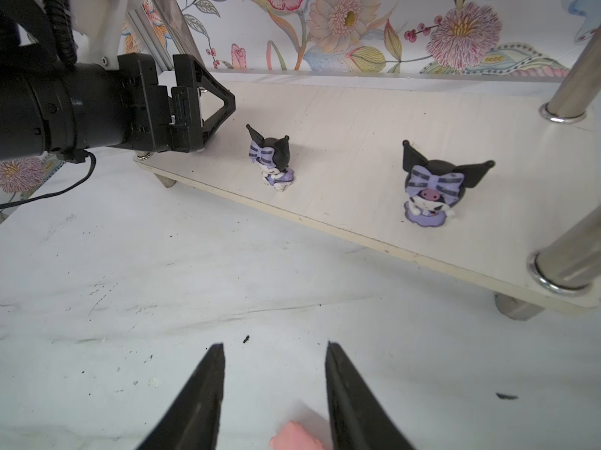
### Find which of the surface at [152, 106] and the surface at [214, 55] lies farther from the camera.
The surface at [214, 55].

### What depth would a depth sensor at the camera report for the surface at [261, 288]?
Roughly 11.4 inches.

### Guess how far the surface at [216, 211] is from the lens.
Roughly 14.2 inches.

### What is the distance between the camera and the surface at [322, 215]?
Roughly 9.6 inches.

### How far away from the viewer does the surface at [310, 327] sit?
Roughly 10.2 inches.

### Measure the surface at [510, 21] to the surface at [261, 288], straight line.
Roughly 19.2 inches.

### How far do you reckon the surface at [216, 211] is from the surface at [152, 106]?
Roughly 7.7 inches.

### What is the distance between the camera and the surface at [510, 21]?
Roughly 14.9 inches.

